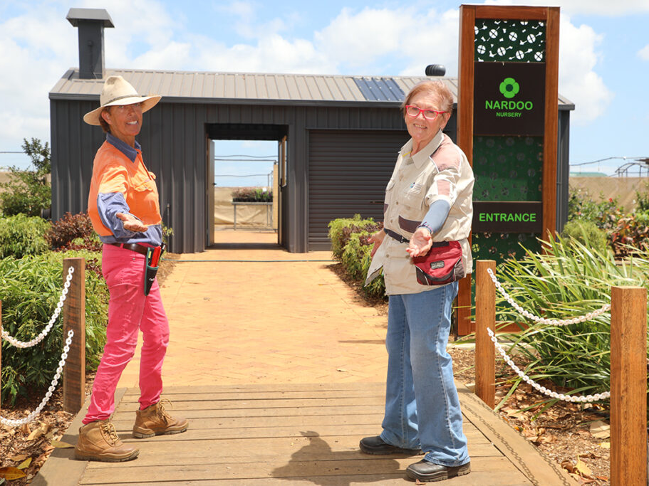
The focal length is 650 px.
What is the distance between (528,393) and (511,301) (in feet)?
2.96

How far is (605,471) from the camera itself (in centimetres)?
355

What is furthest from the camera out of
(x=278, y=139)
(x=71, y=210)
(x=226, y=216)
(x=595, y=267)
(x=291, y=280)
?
(x=226, y=216)

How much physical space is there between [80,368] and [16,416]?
77cm

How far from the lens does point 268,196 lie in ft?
96.0

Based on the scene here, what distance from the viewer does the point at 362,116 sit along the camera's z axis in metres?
15.7

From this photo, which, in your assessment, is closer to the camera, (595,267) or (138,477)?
(138,477)

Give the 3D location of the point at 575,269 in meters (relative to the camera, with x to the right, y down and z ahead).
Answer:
(1.95, 0.20, 5.03)

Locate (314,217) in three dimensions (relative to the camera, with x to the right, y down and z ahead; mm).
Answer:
(-244, -630, 15987)

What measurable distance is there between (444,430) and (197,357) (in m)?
3.35

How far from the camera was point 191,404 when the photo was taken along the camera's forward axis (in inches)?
167

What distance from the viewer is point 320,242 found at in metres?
16.1

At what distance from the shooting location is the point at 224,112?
49.7 ft

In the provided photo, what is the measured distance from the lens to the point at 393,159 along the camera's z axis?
15955 millimetres

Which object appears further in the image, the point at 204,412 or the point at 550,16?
the point at 550,16

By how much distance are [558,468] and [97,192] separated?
105 inches

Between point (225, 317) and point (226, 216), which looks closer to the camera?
point (225, 317)

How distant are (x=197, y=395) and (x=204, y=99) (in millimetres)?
11436

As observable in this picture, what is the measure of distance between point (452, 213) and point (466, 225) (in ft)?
0.30

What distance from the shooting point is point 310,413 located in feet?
13.3

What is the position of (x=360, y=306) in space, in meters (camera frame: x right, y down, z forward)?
(0.49, 0.86, 8.81)

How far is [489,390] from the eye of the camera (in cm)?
433

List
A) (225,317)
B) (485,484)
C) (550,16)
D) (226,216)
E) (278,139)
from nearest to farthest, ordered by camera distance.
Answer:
1. (485,484)
2. (550,16)
3. (225,317)
4. (278,139)
5. (226,216)
